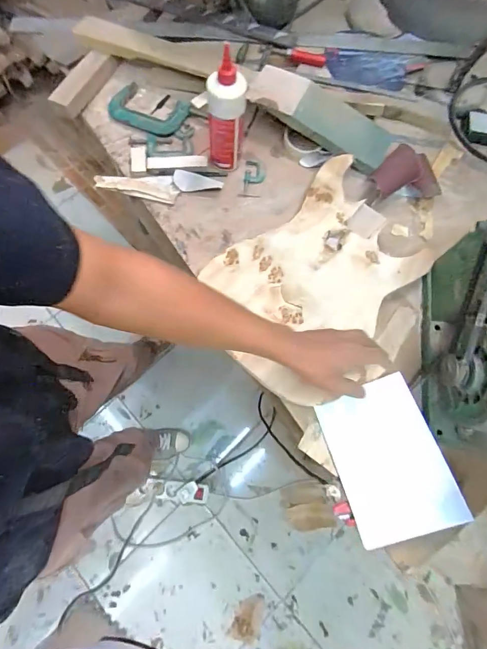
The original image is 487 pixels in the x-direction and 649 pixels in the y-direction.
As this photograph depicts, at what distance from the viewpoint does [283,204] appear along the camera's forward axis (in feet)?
2.28

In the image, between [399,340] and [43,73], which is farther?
[43,73]

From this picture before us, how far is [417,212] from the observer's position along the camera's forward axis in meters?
0.71

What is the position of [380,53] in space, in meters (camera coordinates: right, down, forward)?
(0.311, -0.617, 0.791)

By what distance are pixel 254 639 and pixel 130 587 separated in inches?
14.96

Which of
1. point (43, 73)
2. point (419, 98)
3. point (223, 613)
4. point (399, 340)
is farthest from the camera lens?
point (43, 73)

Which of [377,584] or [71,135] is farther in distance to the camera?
[71,135]

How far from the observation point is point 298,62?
2.511 ft

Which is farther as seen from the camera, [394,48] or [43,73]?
[43,73]

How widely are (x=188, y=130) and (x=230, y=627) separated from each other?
4.329ft

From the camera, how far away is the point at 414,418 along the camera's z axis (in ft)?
1.89

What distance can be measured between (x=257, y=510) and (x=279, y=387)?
0.78 metres

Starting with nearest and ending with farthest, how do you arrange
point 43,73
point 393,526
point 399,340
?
point 393,526 → point 399,340 → point 43,73

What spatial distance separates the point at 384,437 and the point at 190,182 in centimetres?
56.7

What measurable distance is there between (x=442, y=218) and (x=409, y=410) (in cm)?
38.9

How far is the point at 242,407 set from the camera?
1.26 metres

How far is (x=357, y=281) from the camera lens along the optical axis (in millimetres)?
623

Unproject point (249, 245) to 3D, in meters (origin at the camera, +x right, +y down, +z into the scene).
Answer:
(0.010, -0.141, 0.638)

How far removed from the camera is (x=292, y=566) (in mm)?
1145

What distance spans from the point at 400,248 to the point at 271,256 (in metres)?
0.26

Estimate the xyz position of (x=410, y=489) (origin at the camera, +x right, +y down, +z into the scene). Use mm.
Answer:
(232, 228, 543)

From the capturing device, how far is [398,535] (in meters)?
0.53

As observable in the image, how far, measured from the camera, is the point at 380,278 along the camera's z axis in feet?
2.06
